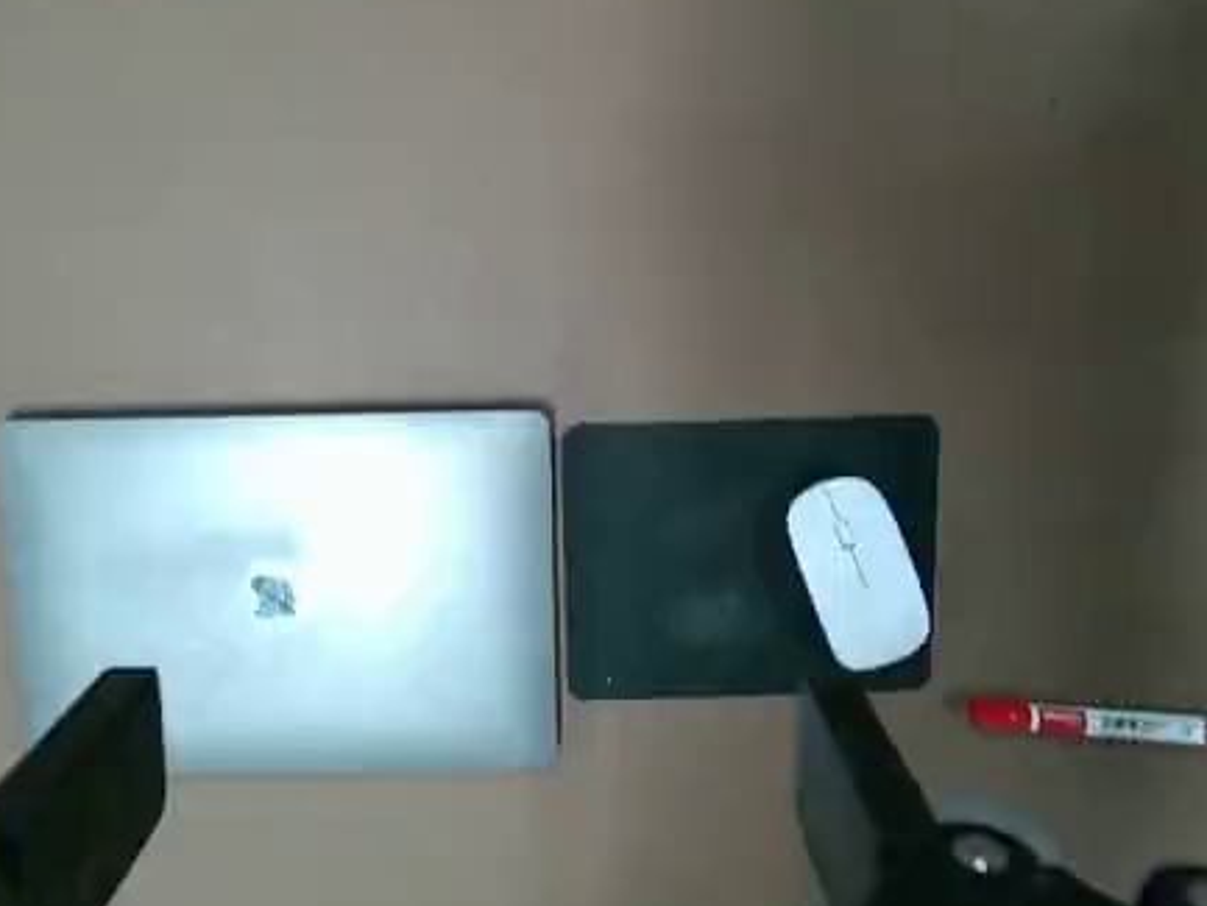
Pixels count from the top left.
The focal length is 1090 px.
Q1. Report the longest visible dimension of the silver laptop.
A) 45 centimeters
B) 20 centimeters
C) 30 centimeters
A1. C

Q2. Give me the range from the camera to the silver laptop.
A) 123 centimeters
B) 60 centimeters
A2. B

